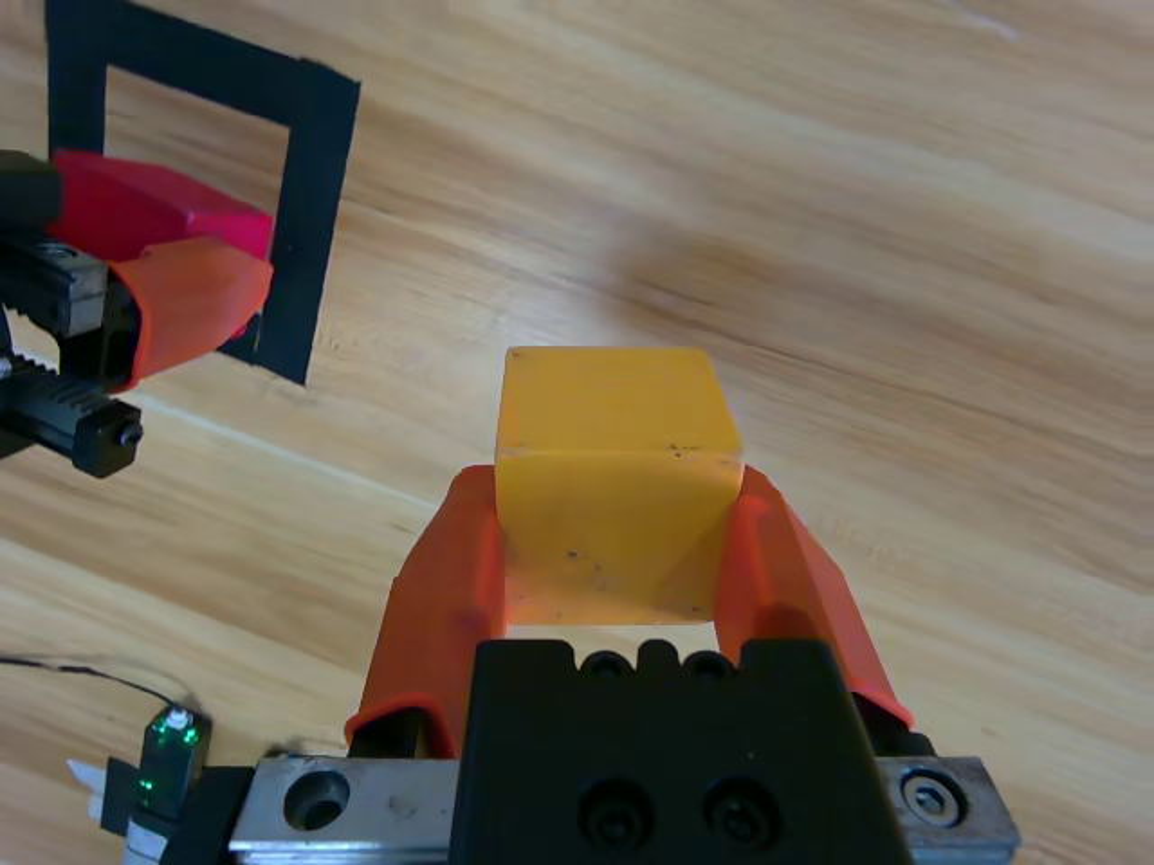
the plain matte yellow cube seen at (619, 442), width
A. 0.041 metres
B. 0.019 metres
A.

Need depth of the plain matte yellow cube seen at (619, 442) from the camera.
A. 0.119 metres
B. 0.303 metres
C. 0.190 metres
A.

